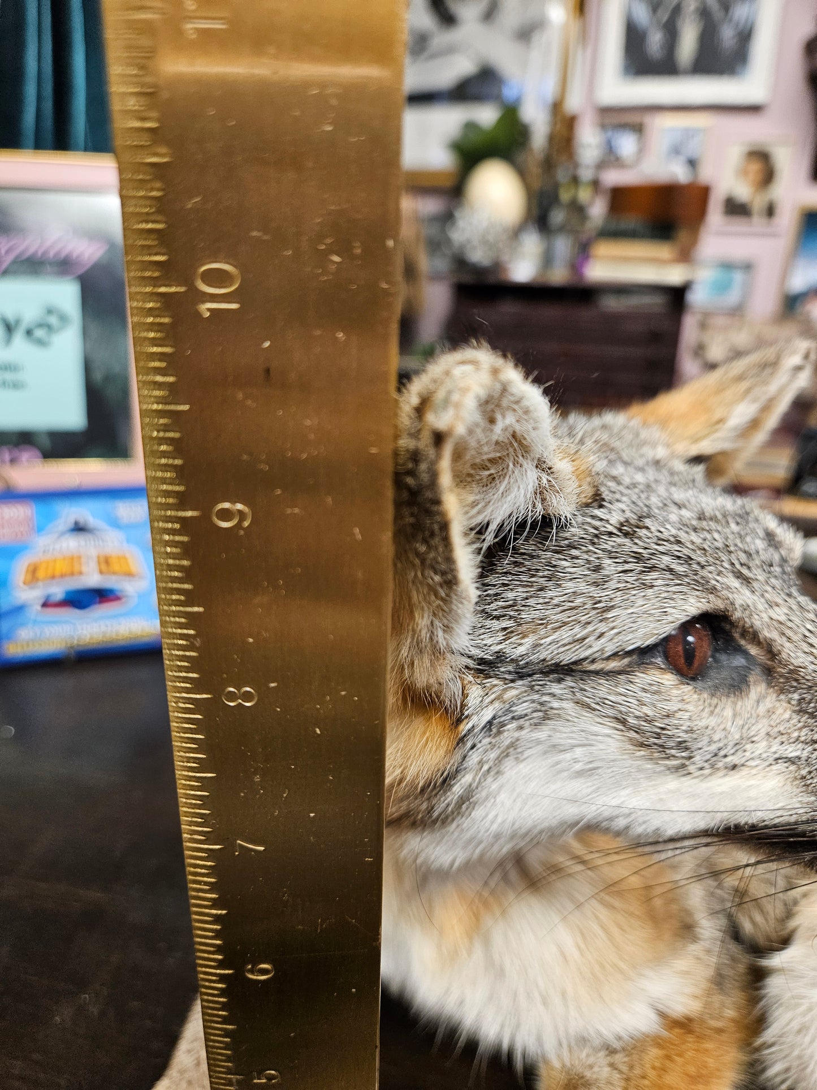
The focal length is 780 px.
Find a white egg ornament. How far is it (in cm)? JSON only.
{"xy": [497, 192], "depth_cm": 151.7}
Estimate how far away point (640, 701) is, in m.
0.503
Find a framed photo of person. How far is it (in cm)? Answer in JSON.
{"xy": [754, 184], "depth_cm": 158.2}
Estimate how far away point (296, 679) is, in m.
0.430
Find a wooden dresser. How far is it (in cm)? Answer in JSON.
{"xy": [578, 334], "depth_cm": 142.8}
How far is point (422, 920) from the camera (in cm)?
53.8
